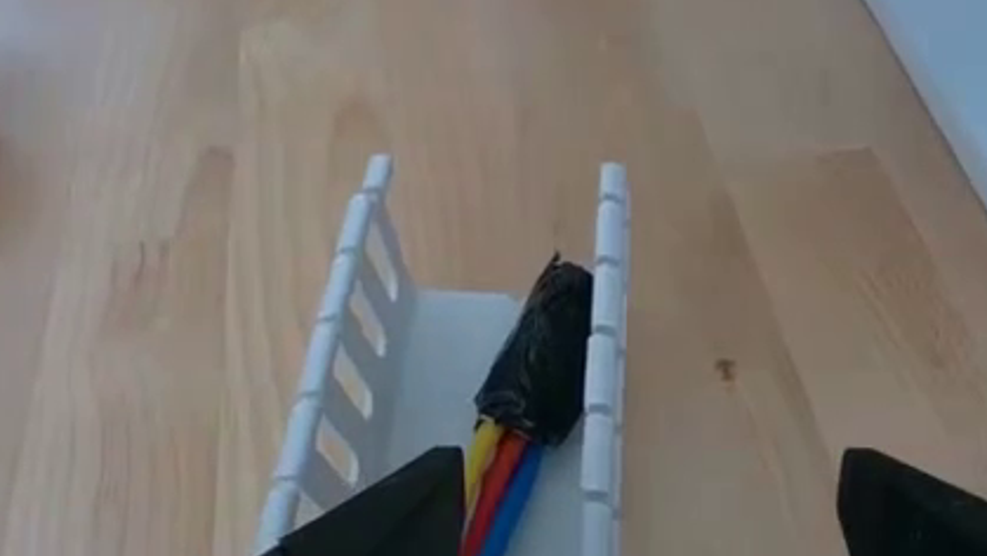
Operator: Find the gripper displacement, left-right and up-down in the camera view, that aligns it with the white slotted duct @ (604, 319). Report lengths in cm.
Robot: 0.9 left, then 1.7 up
